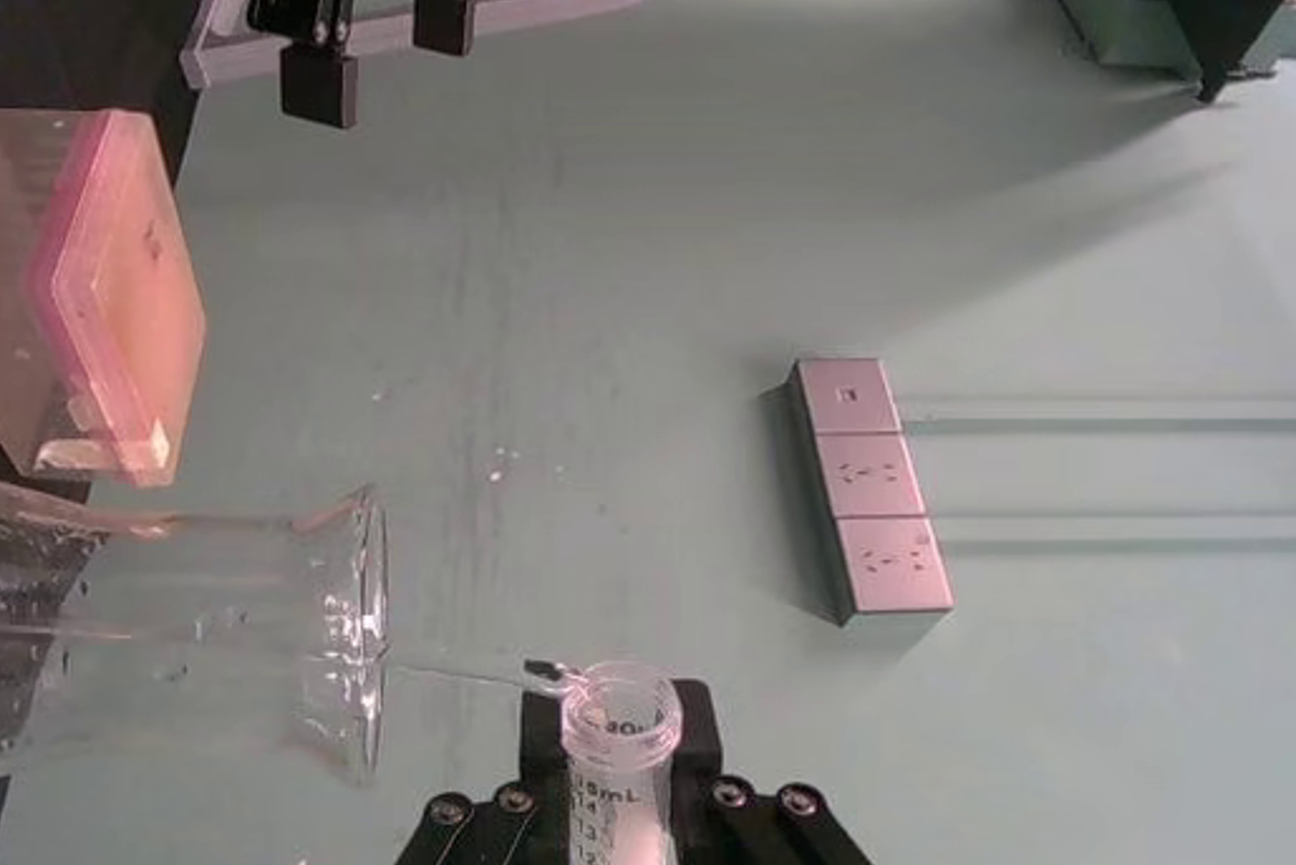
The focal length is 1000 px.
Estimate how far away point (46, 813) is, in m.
0.680
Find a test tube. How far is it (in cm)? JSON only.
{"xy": [621, 709], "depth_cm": 14.9}
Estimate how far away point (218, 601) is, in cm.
13.2
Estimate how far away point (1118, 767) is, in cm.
78.2
